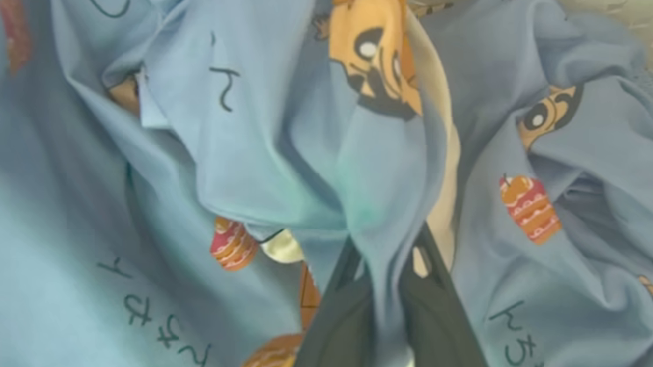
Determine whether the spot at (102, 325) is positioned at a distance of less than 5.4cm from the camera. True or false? false
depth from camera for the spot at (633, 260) 9.8cm
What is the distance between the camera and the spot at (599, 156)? 9.3cm
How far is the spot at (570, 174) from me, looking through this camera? 9.6cm
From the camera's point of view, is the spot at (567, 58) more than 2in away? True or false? true
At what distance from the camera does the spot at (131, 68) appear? 12.7cm
